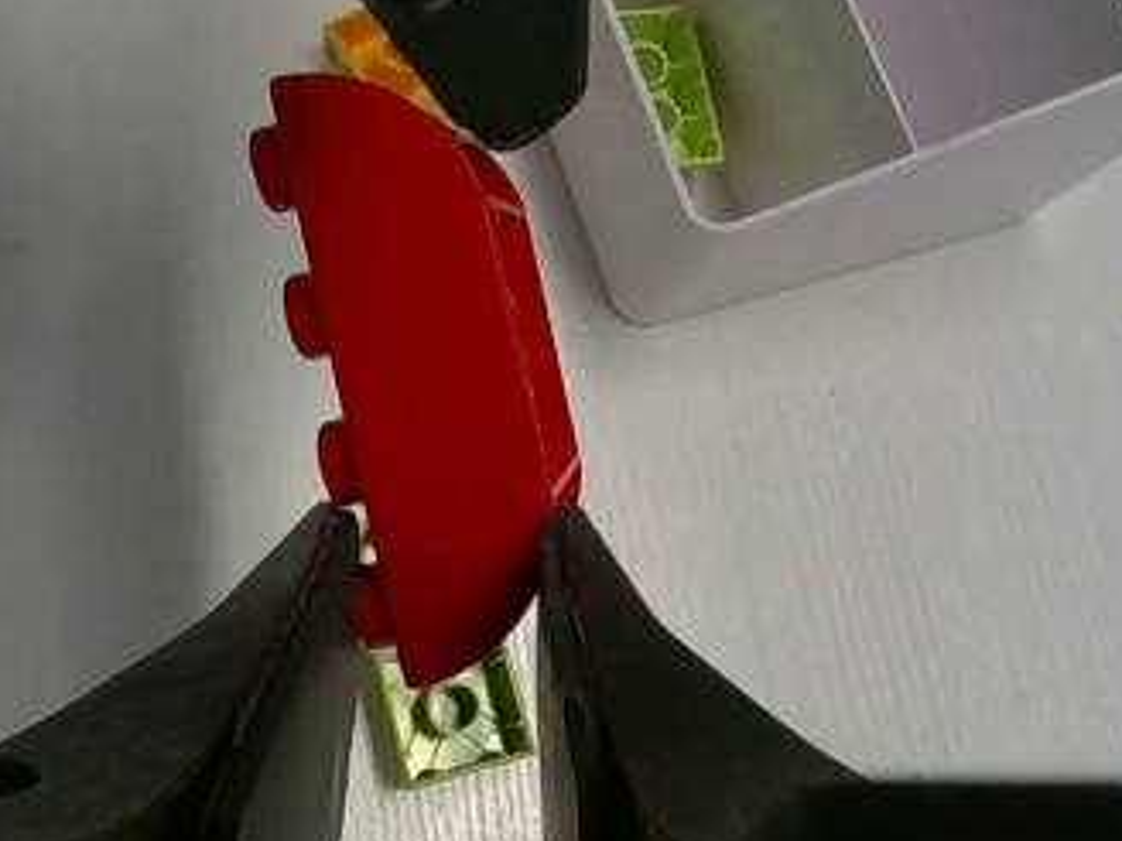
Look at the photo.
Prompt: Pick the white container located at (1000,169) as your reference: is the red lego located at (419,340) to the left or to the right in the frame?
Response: left

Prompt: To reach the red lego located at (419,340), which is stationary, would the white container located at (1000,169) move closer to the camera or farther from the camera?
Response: closer

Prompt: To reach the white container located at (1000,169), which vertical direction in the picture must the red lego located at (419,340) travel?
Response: up

